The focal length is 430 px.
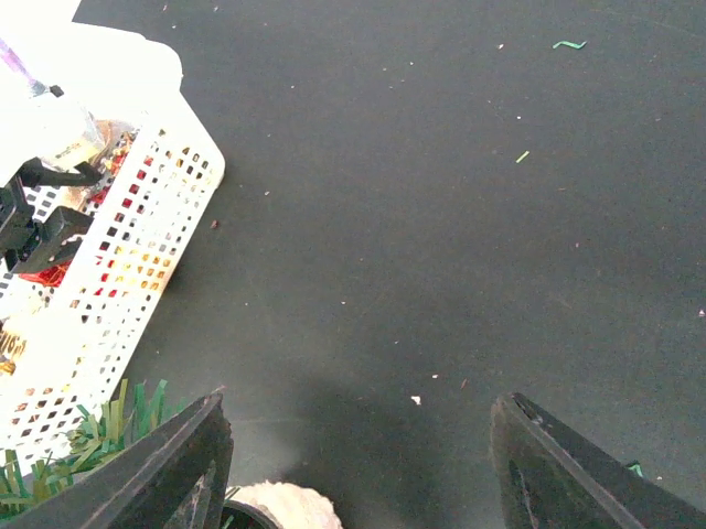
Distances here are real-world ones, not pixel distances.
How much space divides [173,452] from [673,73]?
0.311 metres

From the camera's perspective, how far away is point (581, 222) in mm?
245

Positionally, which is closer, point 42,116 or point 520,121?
point 520,121

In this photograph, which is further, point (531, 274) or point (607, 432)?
point (531, 274)

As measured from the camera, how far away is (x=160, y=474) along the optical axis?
6.2 centimetres

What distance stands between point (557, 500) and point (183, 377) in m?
0.321

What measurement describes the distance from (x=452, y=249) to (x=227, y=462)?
20.9 centimetres

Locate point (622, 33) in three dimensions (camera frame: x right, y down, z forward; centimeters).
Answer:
(16.9, -14.3, 26.3)

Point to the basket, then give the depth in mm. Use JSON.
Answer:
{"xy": [121, 254], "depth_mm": 294}

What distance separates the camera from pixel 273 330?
0.314 metres

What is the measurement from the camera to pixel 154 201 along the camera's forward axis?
0.300m

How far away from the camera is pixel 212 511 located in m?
0.083

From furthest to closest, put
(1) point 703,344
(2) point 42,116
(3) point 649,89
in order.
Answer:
(2) point 42,116 → (3) point 649,89 → (1) point 703,344

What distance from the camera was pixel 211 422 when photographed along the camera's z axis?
0.082m

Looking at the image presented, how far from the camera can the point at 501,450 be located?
89 millimetres

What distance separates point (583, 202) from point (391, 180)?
4.82 inches

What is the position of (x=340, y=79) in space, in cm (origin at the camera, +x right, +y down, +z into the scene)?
(-0.7, -15.1, 34.8)

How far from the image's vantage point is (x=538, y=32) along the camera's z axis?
28.6 cm
